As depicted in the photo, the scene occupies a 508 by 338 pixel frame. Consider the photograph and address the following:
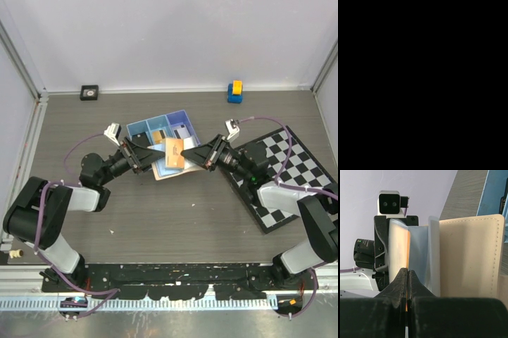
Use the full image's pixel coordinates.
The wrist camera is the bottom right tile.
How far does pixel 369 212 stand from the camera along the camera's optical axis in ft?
2.254

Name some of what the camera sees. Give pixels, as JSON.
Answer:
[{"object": "orange credit card", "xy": [408, 247]}]

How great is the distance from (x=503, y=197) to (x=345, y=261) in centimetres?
71.2

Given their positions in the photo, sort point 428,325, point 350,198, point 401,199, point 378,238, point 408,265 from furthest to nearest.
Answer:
point 350,198, point 401,199, point 378,238, point 408,265, point 428,325

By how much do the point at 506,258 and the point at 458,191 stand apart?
37.5 cm

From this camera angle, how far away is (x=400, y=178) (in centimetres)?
67.3

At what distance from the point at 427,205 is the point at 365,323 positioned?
0.752m

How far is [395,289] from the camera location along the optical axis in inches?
3.52

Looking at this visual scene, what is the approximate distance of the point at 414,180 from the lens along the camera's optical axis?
2.257 feet

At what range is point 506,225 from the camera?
229 millimetres

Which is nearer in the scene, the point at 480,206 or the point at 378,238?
the point at 378,238

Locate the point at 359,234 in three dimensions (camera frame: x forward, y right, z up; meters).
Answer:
(0.707, -0.315, 0.094)

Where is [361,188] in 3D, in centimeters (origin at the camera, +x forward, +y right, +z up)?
(64.7, -27.8, 29.3)

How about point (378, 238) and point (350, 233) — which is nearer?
point (378, 238)

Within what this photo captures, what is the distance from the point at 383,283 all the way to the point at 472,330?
37.3cm

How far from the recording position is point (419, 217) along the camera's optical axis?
2.453 ft

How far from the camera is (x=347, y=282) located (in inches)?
15.12

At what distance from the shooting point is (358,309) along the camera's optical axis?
0.031 meters
